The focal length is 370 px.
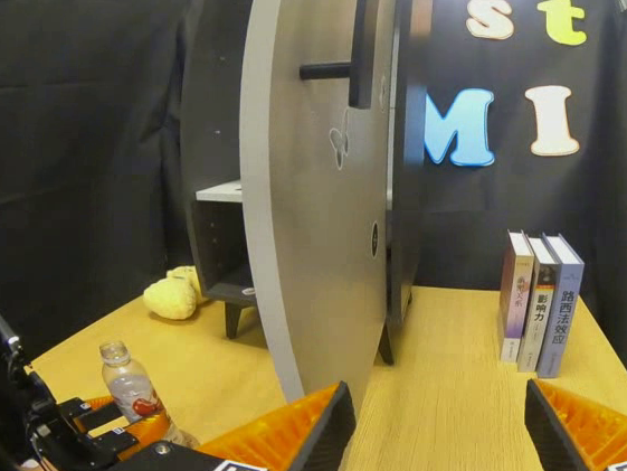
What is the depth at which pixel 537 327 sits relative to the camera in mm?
440

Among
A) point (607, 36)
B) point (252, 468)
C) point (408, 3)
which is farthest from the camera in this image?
point (607, 36)

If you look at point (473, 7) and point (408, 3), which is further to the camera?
point (473, 7)

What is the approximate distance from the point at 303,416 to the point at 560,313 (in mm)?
452

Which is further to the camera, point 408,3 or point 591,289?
point 591,289

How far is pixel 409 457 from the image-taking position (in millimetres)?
367

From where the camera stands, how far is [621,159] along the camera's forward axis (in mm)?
728

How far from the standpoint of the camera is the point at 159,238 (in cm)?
108.9

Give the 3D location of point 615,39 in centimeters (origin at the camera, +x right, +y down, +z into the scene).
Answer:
(93.9, -78.8, 70.5)

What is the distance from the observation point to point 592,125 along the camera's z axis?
78.5 centimetres

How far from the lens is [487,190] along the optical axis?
93.9cm

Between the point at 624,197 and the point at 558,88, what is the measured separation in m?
0.443

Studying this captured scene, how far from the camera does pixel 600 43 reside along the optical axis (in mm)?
733

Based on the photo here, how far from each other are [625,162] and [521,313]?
28.67 inches

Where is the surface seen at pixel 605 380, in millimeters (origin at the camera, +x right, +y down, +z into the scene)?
(438, 282, 384)

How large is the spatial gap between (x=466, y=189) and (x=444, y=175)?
8.3 centimetres

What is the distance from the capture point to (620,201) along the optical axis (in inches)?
28.95

